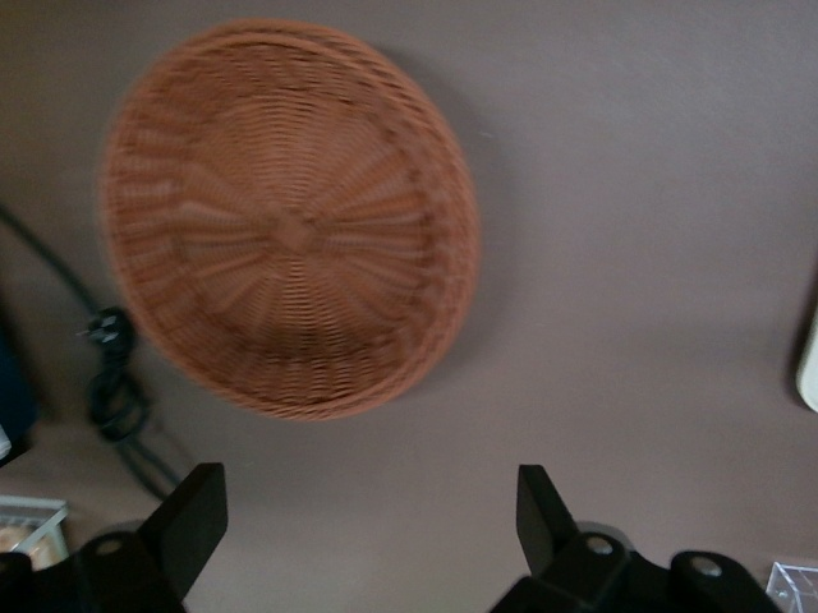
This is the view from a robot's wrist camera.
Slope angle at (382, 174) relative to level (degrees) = 3
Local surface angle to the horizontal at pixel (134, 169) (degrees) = 58
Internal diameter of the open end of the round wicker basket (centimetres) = 27
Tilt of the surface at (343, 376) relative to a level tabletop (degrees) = 58
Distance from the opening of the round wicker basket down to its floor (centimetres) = 4
